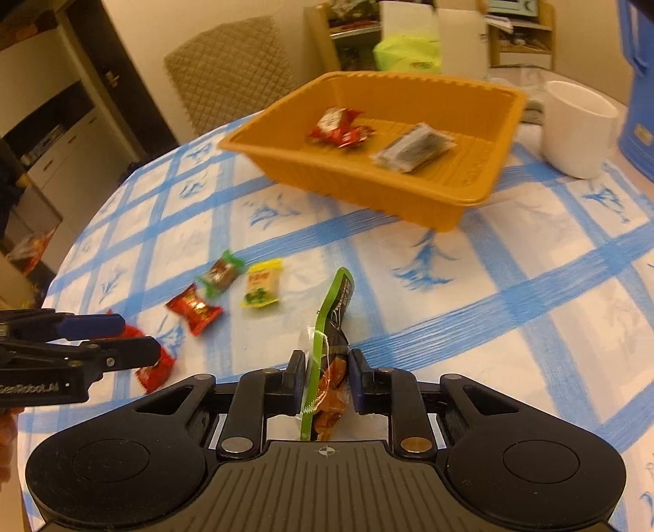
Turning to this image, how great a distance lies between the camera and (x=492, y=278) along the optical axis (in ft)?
0.640

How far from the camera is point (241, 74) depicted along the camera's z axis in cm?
87.6

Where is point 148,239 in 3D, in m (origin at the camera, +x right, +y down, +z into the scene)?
(-0.226, -0.055, 0.340)

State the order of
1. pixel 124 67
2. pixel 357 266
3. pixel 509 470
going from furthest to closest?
1. pixel 124 67
2. pixel 357 266
3. pixel 509 470

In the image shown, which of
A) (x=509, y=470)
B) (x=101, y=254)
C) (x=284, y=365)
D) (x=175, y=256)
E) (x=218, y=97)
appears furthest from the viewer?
(x=218, y=97)

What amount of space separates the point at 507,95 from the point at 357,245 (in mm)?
232

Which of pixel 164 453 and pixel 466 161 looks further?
pixel 466 161

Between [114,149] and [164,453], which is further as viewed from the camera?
[114,149]

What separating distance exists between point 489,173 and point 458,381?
0.142m

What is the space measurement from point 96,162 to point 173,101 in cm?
163.6

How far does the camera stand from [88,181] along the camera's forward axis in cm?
185.4

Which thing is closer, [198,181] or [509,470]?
[509,470]

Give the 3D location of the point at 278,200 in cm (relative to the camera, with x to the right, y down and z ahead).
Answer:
(-5.0, -8.6, 30.8)

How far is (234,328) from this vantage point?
0.747 ft

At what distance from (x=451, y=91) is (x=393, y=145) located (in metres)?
0.106

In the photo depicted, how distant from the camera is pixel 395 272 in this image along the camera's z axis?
21.9cm

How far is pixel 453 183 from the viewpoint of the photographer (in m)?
0.255

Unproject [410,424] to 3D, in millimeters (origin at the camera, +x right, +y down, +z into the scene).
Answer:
(20, 33, 64)

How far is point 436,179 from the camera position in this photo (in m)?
0.266

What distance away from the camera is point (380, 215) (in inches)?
10.09

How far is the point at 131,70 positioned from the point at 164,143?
3.032 feet

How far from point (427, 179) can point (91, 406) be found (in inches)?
15.68

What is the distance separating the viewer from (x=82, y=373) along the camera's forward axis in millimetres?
112
